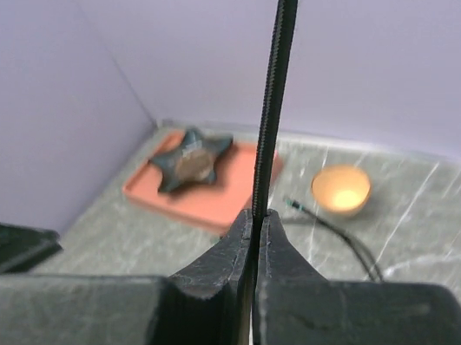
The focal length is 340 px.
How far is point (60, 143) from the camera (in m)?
0.823
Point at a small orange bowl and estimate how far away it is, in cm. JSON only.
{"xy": [340, 188], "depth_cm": 67.7}
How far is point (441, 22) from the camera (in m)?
0.510
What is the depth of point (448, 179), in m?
0.681
